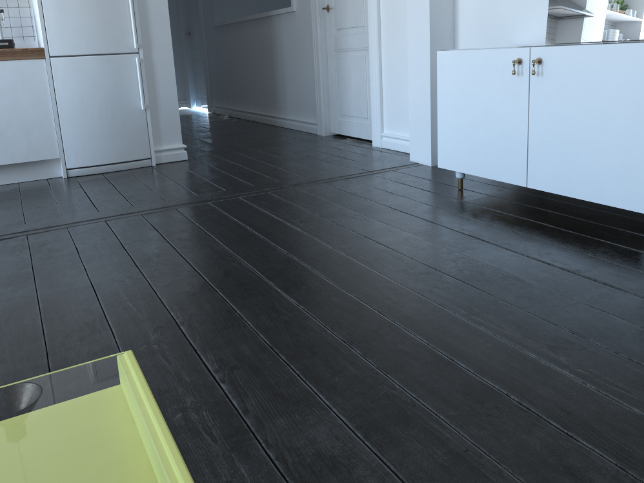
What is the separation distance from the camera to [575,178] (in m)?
2.29

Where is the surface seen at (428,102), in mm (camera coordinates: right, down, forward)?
(672, -877, 3516)

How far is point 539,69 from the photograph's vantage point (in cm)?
231

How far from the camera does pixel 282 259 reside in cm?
217

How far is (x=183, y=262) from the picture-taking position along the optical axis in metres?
2.19

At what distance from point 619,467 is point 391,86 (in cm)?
343

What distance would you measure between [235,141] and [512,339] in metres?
3.97

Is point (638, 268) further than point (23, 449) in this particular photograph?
No

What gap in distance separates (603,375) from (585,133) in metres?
1.19

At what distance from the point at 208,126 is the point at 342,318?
507cm

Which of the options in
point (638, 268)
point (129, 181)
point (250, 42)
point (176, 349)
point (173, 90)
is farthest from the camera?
point (250, 42)

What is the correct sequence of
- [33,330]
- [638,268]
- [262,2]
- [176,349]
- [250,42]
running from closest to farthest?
[176,349], [33,330], [638,268], [262,2], [250,42]

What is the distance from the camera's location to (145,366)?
1.49 metres

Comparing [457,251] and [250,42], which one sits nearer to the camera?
[457,251]

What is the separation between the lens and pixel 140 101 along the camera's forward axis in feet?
13.1

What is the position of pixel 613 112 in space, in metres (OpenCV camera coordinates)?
(1.09, -0.48, 2.07)

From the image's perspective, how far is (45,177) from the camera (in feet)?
12.8

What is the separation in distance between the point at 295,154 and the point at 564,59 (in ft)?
7.90

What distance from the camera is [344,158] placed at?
406 cm

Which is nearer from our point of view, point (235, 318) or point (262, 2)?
point (235, 318)

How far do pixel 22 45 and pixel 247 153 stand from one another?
1.85m

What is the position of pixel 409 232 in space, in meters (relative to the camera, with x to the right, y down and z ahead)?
(0.37, -0.04, 2.39)

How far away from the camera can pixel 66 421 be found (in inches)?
335
